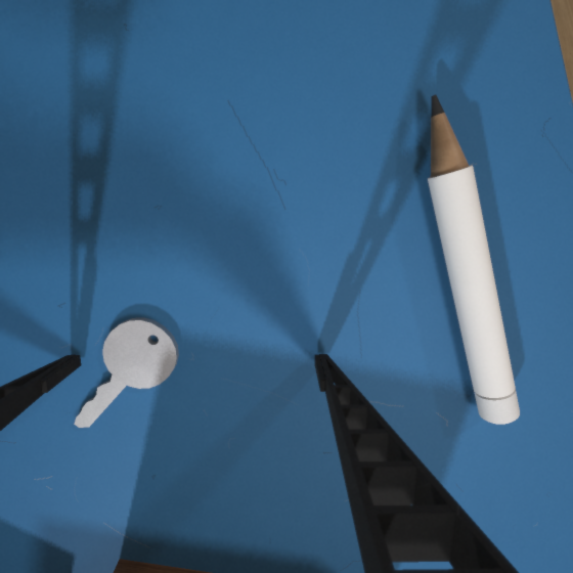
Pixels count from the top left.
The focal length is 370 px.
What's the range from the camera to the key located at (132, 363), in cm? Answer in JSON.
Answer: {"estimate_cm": 14.4}
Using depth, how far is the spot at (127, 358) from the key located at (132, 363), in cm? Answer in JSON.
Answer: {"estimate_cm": 0.3}
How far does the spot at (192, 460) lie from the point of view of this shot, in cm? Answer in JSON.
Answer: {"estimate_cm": 15.7}
